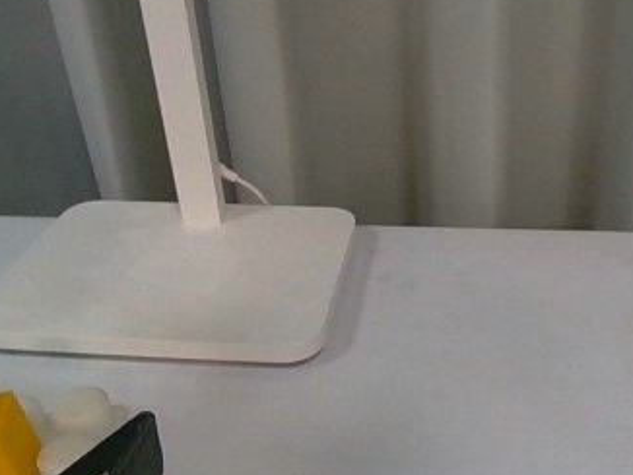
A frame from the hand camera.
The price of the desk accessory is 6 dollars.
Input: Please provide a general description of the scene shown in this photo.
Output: A white stand with a flat, rounded base and an upright post rests on a pale tabletop, with a white cable behind it. A greyish curtain hangs in the background. Part of a yellow object, some rounded off-white shapes and a dark tip appear at the lower left.
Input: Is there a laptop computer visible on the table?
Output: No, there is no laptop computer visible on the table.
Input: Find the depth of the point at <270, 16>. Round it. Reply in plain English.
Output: From the lens, the point at <270, 16> is about 21 inches away.
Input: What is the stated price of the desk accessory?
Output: The stated price of the desk accessory is 6 dollars.
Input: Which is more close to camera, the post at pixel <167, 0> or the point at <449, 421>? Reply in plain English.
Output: Of the post at pixel <167, 0> and the point at <449, 421>, the camera is closer to the point at <449, 421>.
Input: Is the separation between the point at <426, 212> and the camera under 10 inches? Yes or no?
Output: No
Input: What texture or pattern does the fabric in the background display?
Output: Soft vertical folds
